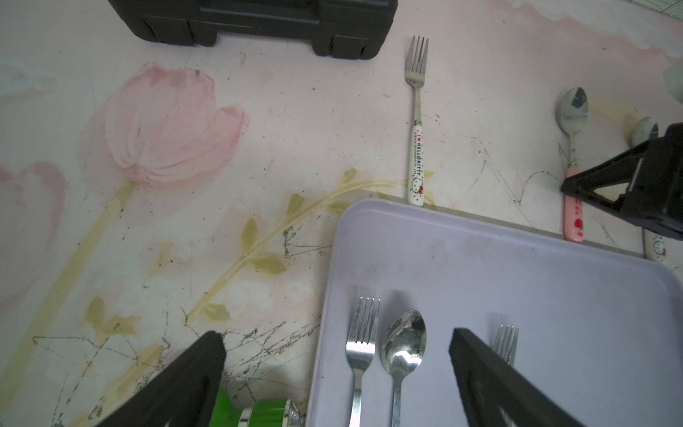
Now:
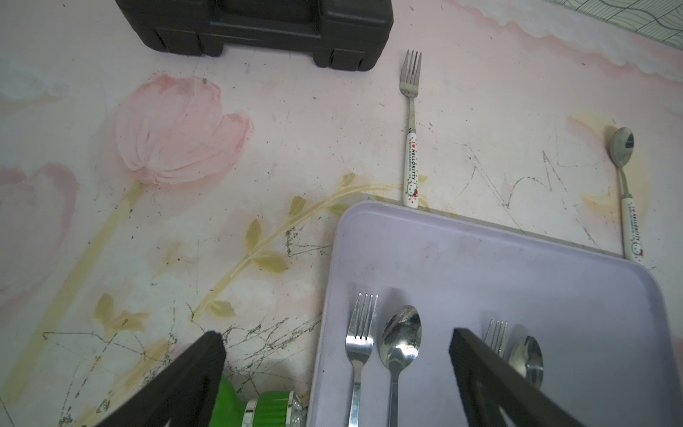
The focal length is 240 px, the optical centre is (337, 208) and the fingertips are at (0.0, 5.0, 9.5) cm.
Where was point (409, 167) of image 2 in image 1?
[414, 162]
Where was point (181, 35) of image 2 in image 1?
[170, 23]
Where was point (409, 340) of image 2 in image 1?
[413, 345]
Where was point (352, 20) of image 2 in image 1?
[352, 3]
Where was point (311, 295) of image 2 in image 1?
[309, 298]
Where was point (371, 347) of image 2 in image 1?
[373, 353]
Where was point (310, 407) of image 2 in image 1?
[308, 415]
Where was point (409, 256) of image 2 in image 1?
[414, 257]
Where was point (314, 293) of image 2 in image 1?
[313, 296]
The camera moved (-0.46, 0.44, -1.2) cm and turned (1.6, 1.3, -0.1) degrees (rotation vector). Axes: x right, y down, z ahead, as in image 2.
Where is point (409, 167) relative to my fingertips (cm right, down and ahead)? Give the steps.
Match in image 1: (414, 162)
Lens distortion: small
Without the rotation = (414, 162) rotated by (-1.6, -1.3, 0.1) degrees = (408, 169)
Shift in y = 169 - 167 = 2 px, too small to triangulate
Estimated depth: about 24.9 cm
Right of the camera: about 7.5 cm
Down from the camera: about -4.0 cm
Offset = (right, down, depth) - fingertips = (7.5, -4.0, 24.9) - (0.0, 5.0, 9.5) = (7.5, -9.0, 15.4) cm
Between the fingers? no
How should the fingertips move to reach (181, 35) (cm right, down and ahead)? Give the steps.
Match in image 1: (170, 23)
Lens distortion: small
Without the rotation = (170, 23) rotated by (-1.6, -1.3, 0.1) degrees = (166, 30)
Shift in x = 166 - 181 = -15 px
Pixels from centre = 166 - 337 = -171 px
Depth = (focal length * move right - pixels from centre * move ahead) / shift = (240 * (-0.46) - (-171) * (-1.2)) / (-15) = (-110.4 - 205.2) / (-15) = -315.6 / (-15) = 21.0 cm
Right of the camera: about -13.8 cm
Down from the camera: about -14.3 cm
Offset = (right, down, depth) - fingertips = (-13.8, -14.3, 21.0) - (0.0, 5.0, 9.5) = (-13.8, -19.3, 11.5) cm
Between the fingers? no
